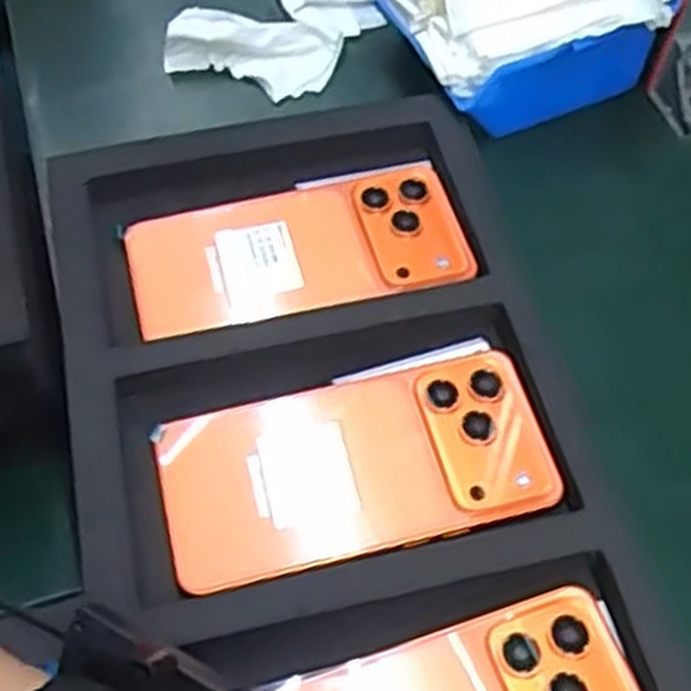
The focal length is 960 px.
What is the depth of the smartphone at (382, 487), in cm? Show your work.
Opposite edges: (165, 513), (540, 423)
Physical span across the line of sight ≈ 16.6 cm
Span in pixels = √((540 − 165)² + (513 − 423)²) = 386 px
Distance = focal length × physical span ÷ span in pixels = 960 × 16.6 ÷ 386 = 41.3 cm
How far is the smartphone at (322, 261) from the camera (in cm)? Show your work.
Opposite edges: (129, 281), (459, 216)
Physical span across the line of sight ≈ 16.5 cm
Span in pixels = √((459 − 129)² + (281 − 216)²) = 336 px
Distance = focal length × physical span ÷ span in pixels = 960 × 16.5 ÷ 336 = 47.1 cm
